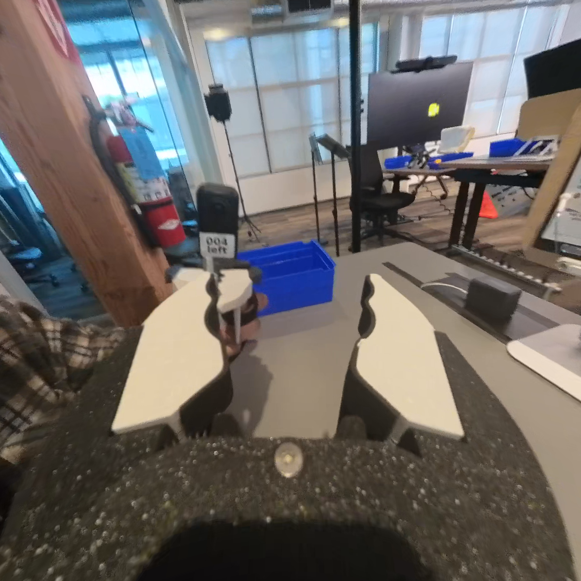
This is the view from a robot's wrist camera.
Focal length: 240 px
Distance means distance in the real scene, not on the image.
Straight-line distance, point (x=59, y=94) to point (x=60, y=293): 3.2 meters.
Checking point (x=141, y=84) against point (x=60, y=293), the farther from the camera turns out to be point (x=141, y=84).
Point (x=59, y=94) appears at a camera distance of 0.5 meters.
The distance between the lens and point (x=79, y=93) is 0.6 meters.
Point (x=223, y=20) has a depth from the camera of 3.7 meters.
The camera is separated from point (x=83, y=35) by 3.1 meters.
